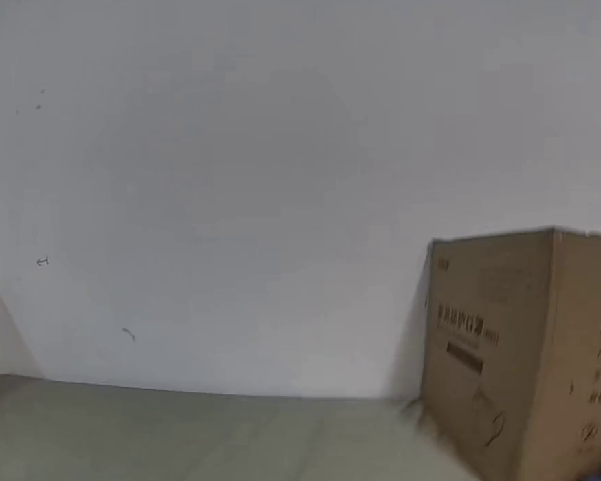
Question: From the spot at (351, 378), how far is the spot at (414, 158) (millimetres)?
Answer: roughly 704 millimeters

Question: Can you tell how far the spot at (551, 22) is from the camera (millimetres)?
Answer: The depth is 1199 millimeters.

Question: The spot at (34, 263) is how far from the spot at (307, 340) (millimetres)?
Answer: It comes to 959 millimeters.

Question: distance the spot at (551, 22) and the spot at (219, 276)
Use millimetres.
Answer: About 1566 millimeters, straight-line.

